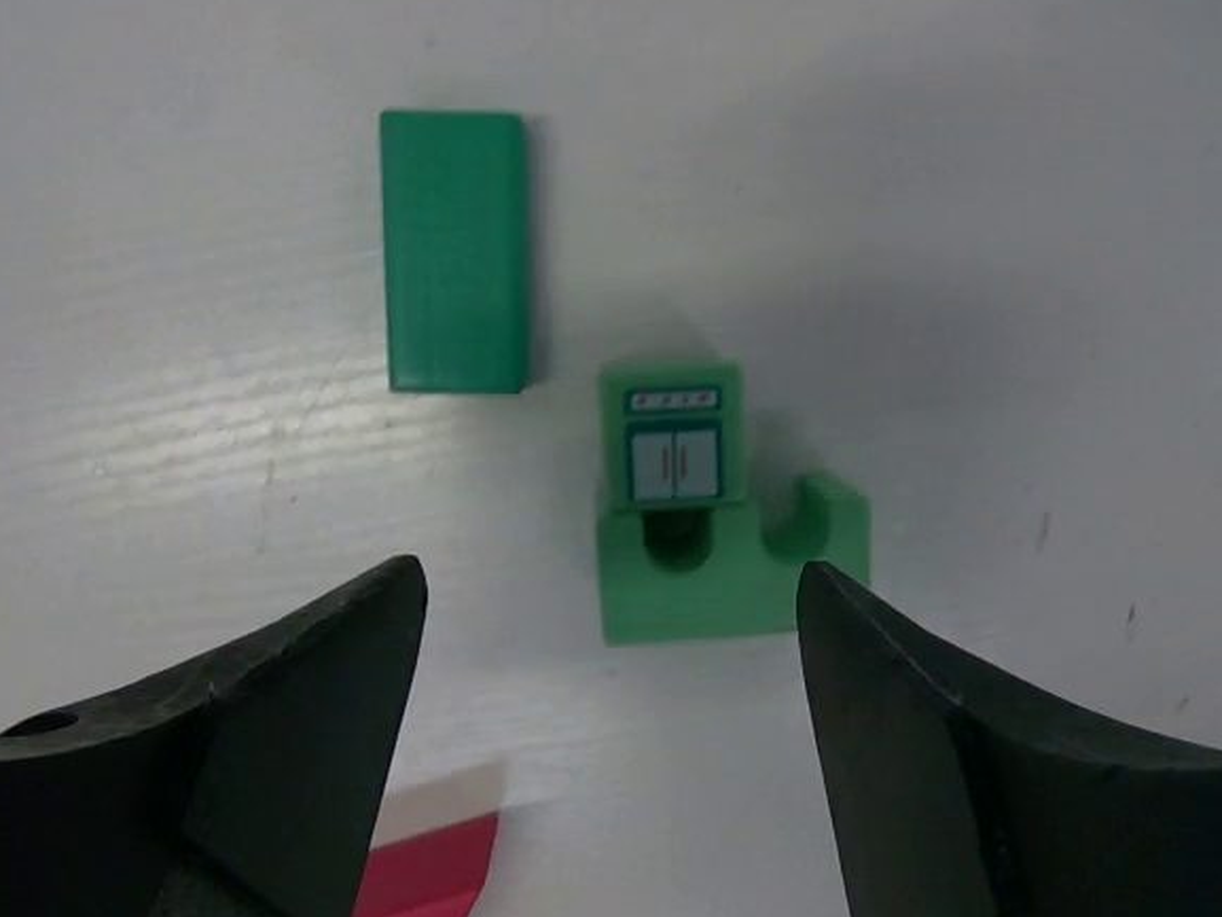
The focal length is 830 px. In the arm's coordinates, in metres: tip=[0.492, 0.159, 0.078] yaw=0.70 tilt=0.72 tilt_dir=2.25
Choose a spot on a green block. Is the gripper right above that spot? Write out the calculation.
Green block: pixel (454, 166)
Going straight down, the gripper lands at: (610, 542)
Error right in the image ≈ -0.034 m
Error up in the image ≈ 0.079 m
Image right, in the arm's axes = (cos(yaw), sin(yaw)) = (cos(0.70), sin(0.70)) = (0.765, 0.644)
Image up, in the arm's axes = (-sin(yaw), cos(yaw)) = (-0.644, 0.765)
Move = error right × image right + error up × image up = -0.034 × (0.765, 0.644) + 0.079 × (-0.644, 0.765) = (-0.077, 0.039) m
New position = tip + move = (0.492, 0.159) + (-0.077, 0.039) = (0.415, 0.198) m
Distance to move = √((-0.077)² + 0.039²) = 0.086 m
Lined up (within 0.02 m)? 0.086 ≥ 0.02, so no
